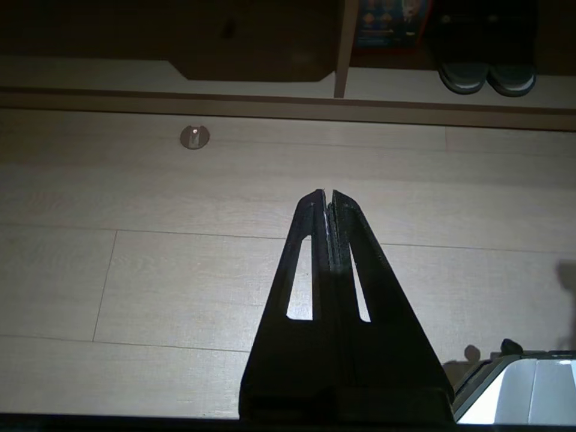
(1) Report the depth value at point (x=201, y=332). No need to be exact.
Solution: 66 cm.
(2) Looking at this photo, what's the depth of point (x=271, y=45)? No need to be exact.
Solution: 76 cm.
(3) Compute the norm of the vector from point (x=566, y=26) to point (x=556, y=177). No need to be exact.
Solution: 30 cm.
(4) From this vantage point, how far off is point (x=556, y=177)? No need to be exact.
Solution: 74 cm.
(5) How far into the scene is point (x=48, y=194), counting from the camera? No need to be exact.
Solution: 76 cm.
